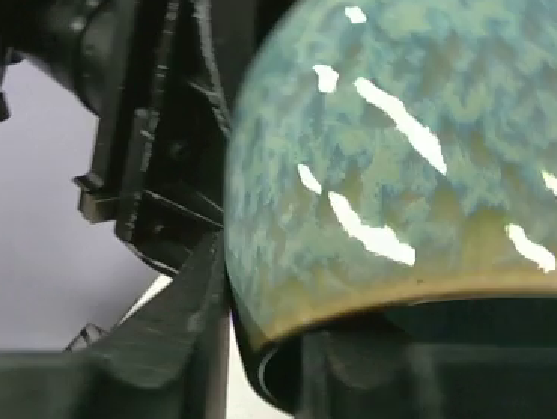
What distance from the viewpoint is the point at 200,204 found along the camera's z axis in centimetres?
19.1

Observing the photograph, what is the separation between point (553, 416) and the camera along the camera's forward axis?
33 mm

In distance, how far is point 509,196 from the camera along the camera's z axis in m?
0.078

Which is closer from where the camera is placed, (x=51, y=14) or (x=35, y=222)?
(x=51, y=14)

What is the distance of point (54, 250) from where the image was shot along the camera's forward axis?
28.49 inches

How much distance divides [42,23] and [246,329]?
0.531 feet

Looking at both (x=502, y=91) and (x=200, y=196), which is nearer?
(x=502, y=91)

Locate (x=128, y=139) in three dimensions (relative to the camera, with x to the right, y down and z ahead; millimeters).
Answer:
(-47, -22, 186)

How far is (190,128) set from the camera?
0.602 feet

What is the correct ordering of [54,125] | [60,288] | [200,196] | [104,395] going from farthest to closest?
1. [60,288]
2. [54,125]
3. [200,196]
4. [104,395]

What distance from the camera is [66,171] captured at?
0.696 meters

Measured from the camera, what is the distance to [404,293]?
0.265 ft

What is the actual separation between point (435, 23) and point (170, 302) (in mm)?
61

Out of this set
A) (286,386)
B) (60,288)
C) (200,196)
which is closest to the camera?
(286,386)

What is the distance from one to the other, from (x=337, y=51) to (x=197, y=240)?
11.5cm

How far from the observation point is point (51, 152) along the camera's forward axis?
680 mm

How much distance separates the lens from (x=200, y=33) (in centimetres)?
16.6

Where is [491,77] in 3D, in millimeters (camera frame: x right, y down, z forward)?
(30, -18, 81)

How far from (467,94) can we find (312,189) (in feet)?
0.085

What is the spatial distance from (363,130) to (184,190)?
11.4cm

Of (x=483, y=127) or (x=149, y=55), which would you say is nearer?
(x=483, y=127)

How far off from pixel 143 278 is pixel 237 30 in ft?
2.224

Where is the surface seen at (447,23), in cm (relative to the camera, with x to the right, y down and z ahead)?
(2.5, -2.7, 8.5)
